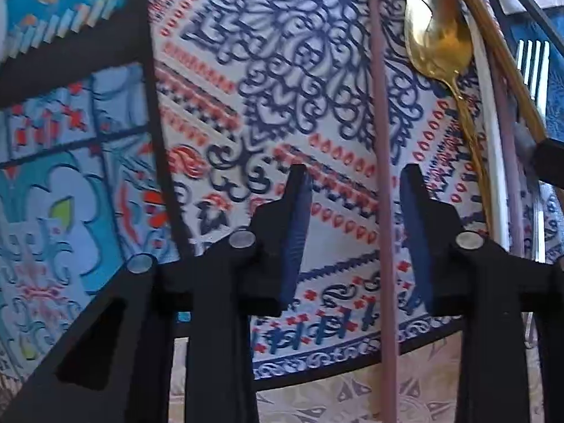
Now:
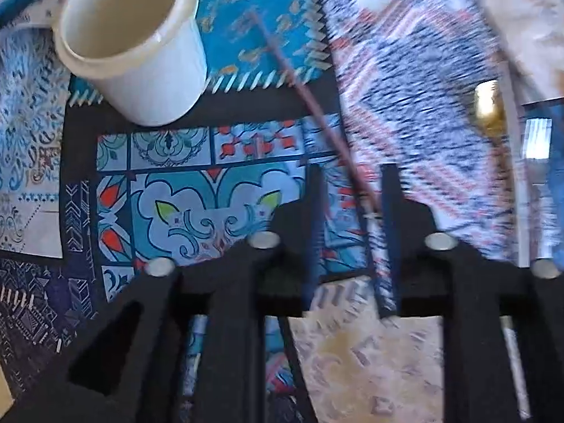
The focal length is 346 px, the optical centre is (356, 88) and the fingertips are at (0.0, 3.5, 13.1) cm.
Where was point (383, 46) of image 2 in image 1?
out of view
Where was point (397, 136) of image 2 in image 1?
[244, 91]
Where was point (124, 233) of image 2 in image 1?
out of view
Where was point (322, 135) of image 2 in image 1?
[120, 102]
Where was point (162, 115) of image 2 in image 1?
out of view
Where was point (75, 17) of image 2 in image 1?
out of view
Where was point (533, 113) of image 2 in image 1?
[517, 32]
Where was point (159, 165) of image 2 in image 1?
out of view
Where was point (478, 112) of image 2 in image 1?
[411, 32]
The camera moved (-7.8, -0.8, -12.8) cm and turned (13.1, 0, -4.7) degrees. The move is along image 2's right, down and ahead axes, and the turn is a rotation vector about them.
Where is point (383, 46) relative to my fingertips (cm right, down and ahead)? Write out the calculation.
Same point in image 1: out of view, so can't triangulate
Depth by eye ≈ 29.3 cm
Right of the camera = (x − centre x) × depth ÷ focal length = (383 − 356) × 29.3 ÷ 346 = 2.3 cm
Down from the camera = (y − centre y) × depth ÷ focal length = (46 − 88) × 29.3 ÷ 346 = -3.6 cm
From the fingertips = (right, down, depth) − fingertips = (2.3, -3.6, 29.3) − (0.0, 3.5, 13.1) = (2.3, -7.1, 16.2) cm
If I closed now, would that point be between the fingertips? no
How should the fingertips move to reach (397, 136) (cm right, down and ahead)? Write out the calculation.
Same point in image 1: (244, 91)
Lens distortion: small
With the camera's turn undone = (244, 91) rotated by (-13.1, 0, 4.7) degrees = (238, 162)
Disparity in x = 238 − 397 = -159 px
Pixels from centre = 238 − 356 = -118 px
Depth = (focal length × move right − pixels from centre × move ahead) ÷ disparity = (346 × (-7.8) − (-118) × (-12.8)) ÷ (-159) = (-2698.8 − 1510.4) ÷ (-159) = -4209.2 ÷ (-159) = 26.5 cm
Right of the camera = (x − centre x) × depth ÷ focal length = (397 − 356) × 26.5 ÷ 346 = 3.1 cm
Down from the camera = (y − centre y) × depth ÷ focal length = (136 − 88) × 26.5 ÷ 346 = 3.7 cm
From the fingertips = (right, down, depth) − fingertips = (3.1, 3.7, 26.5) − (0.0, 3.5, 13.1) = (3.1, 0.2, 13.4) cm
If I closed now, would that point be between the fingertips? no
